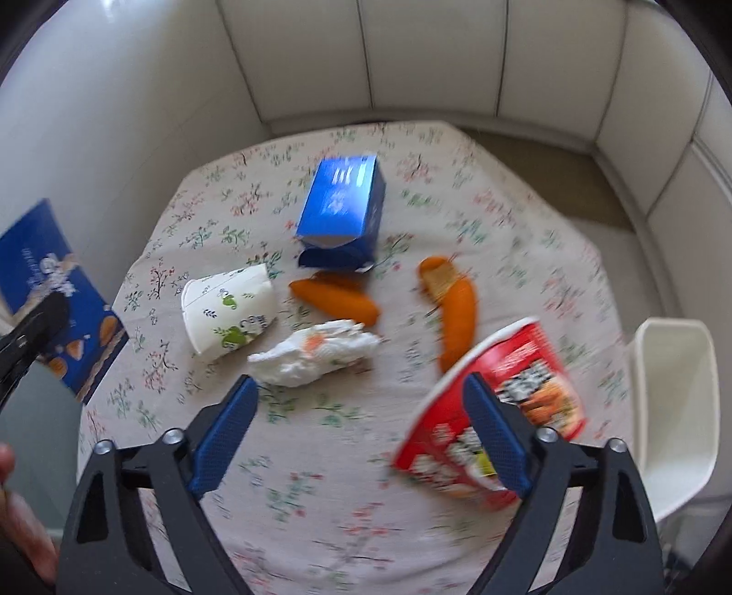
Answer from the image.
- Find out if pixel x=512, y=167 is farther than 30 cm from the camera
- yes
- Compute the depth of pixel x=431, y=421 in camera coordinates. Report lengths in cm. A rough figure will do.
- About 15 cm from the camera.
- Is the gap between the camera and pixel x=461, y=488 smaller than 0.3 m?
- yes
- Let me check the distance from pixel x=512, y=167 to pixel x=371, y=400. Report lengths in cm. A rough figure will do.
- Estimated: 79 cm.
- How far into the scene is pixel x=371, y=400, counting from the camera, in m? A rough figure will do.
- 0.19 m, roughly.
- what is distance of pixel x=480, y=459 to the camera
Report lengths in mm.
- The camera is 130 mm from pixel x=480, y=459.
